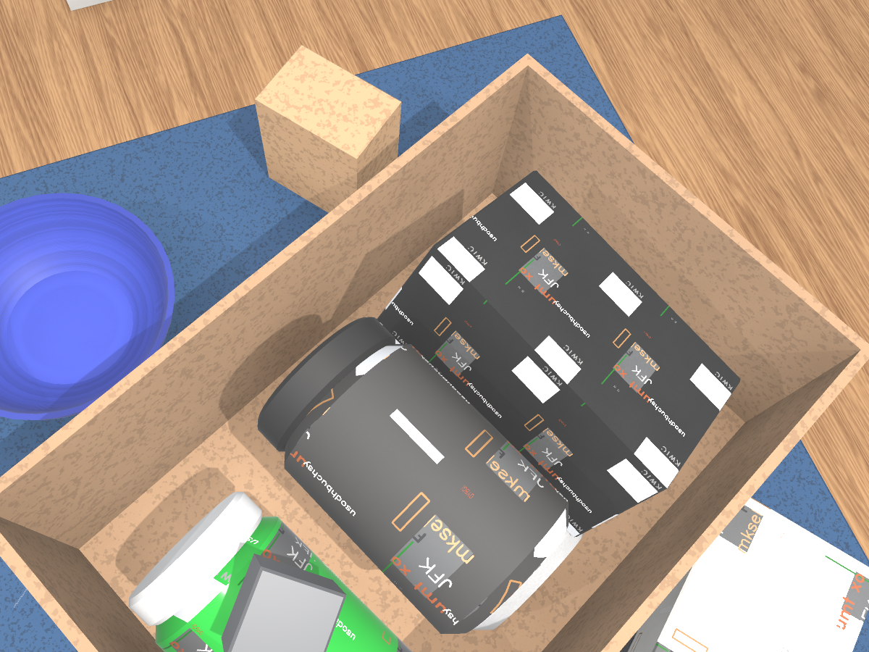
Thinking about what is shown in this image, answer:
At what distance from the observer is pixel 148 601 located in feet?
1.10

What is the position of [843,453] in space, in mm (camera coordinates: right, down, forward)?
(625, 194, 1333)

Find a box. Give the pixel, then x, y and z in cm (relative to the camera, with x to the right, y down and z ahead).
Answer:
[325,129], at (-5.4, -9.7, 43.0)

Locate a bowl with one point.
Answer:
(76, 302)

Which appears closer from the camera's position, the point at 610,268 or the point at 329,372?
the point at 329,372

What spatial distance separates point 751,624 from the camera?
372mm

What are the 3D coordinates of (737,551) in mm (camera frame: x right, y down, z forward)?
(133, 99, 382)

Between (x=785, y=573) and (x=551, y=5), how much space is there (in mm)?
1408

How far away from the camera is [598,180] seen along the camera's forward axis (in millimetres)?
421

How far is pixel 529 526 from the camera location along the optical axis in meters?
0.30

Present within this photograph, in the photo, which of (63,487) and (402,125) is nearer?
(63,487)

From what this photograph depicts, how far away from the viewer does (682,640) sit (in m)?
0.37

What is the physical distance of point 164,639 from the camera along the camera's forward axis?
0.34 metres

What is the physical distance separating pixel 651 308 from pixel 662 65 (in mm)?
1328

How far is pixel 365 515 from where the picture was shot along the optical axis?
310mm

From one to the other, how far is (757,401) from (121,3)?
56.29 inches

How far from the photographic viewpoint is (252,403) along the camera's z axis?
0.45 meters

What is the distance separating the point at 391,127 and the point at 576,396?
192 mm

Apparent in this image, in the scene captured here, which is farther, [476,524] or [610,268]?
[610,268]
